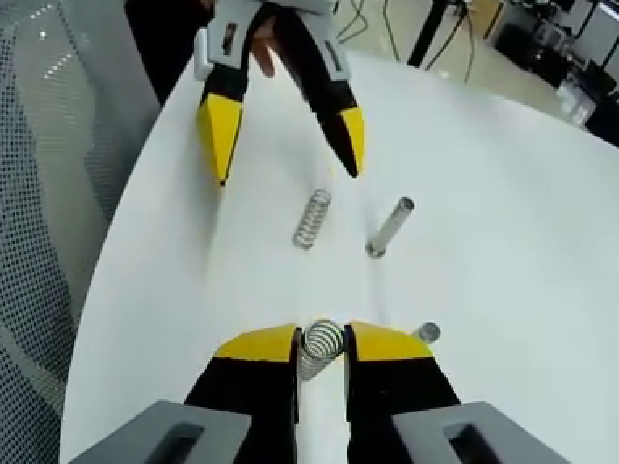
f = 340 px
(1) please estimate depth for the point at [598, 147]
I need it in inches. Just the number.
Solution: 24.5
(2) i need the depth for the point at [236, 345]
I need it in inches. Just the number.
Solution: 3.8
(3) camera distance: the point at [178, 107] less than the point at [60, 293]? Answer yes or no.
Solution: no
